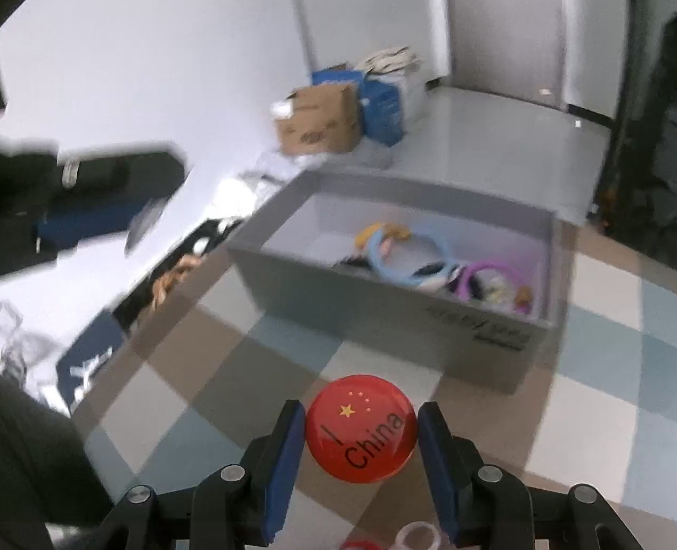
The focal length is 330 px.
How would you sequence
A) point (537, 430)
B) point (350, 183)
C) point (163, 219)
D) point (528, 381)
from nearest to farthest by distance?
point (537, 430) < point (528, 381) < point (350, 183) < point (163, 219)

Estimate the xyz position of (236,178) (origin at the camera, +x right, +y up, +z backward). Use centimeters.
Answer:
(-34.9, 33.7, -105.5)

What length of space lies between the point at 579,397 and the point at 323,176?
9.00 inches

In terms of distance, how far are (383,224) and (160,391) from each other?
0.639ft

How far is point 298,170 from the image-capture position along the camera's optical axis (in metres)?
1.08

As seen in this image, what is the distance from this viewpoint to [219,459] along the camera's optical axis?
0.507 feet

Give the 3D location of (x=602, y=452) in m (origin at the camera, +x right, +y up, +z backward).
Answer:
(0.140, -0.088, -0.112)

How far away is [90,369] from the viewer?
24.38 inches

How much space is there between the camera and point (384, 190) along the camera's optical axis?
0.739 ft

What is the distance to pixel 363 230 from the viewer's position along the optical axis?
24.3 cm

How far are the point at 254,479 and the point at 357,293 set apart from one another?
0.10m

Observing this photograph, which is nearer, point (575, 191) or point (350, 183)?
point (350, 183)

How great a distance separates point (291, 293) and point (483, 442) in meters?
0.13

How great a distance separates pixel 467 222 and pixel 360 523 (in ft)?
0.62

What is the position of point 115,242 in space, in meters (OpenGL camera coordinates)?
(-0.667, 0.122, -0.819)

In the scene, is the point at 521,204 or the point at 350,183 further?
the point at 350,183

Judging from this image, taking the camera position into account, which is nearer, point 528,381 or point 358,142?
point 528,381

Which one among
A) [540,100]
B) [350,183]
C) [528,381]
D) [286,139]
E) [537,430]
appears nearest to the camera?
[537,430]

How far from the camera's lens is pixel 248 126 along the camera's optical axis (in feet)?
3.49

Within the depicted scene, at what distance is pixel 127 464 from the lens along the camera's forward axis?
15.6 cm

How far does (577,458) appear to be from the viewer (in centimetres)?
11.6

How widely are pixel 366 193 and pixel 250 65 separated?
105.3cm

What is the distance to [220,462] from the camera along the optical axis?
15.3cm
